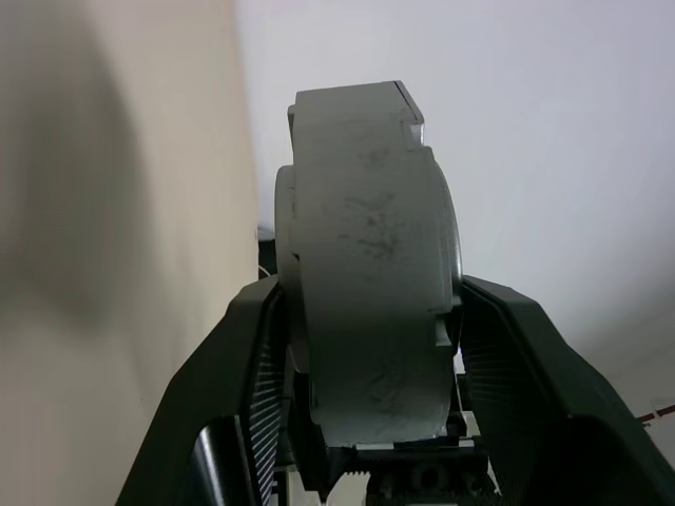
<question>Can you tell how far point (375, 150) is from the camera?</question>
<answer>9.1 centimetres</answer>
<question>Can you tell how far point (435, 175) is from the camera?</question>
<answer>8.6 centimetres</answer>
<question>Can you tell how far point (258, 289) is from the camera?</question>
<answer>8.8 centimetres</answer>
